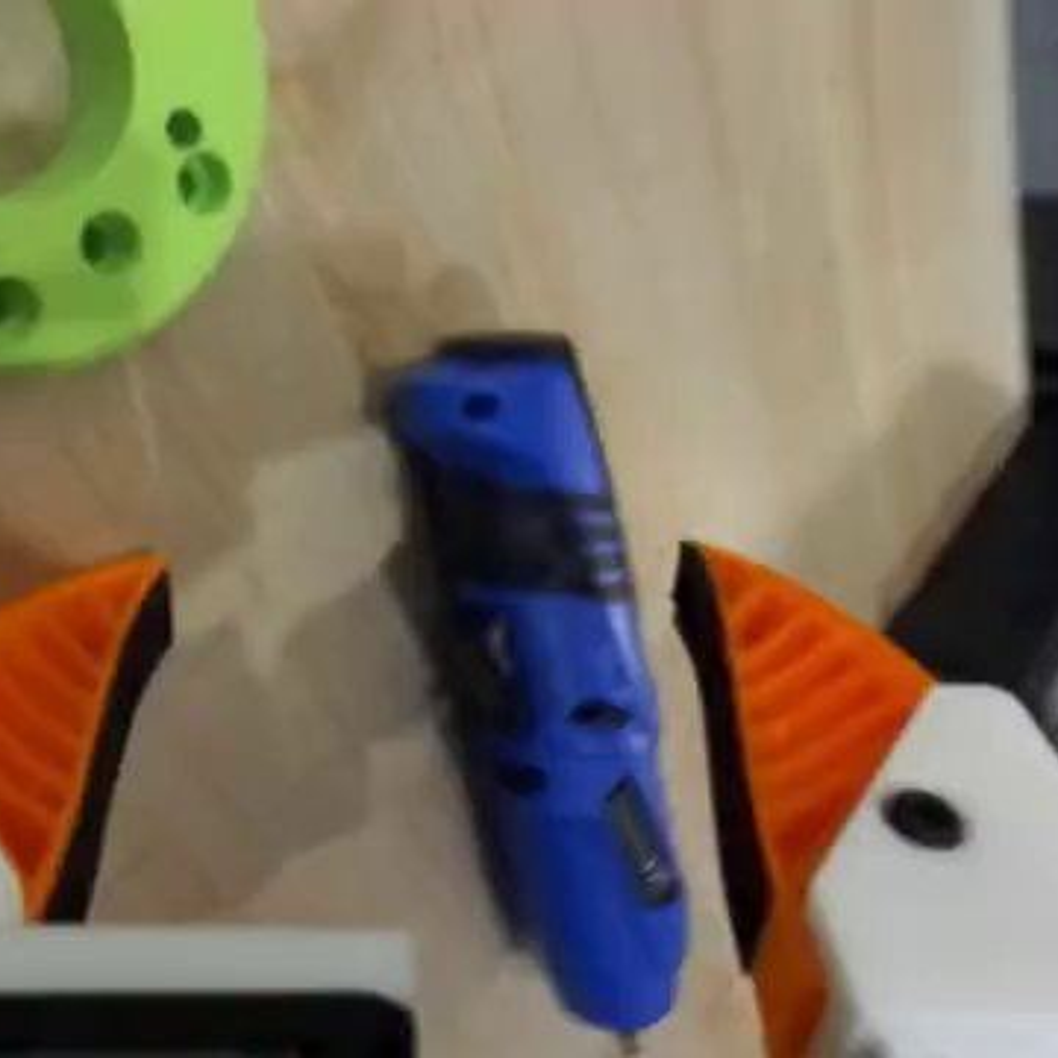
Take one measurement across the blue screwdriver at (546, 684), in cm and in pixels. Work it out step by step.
Actual size ≈ 5.2 cm
Edges: (446, 707), (647, 663)
Apparent size = sqrt((647 - 446)^2 + (707 - 663)^2) = 206 px
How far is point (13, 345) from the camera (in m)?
0.157
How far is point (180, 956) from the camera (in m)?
0.109
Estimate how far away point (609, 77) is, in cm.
25.6
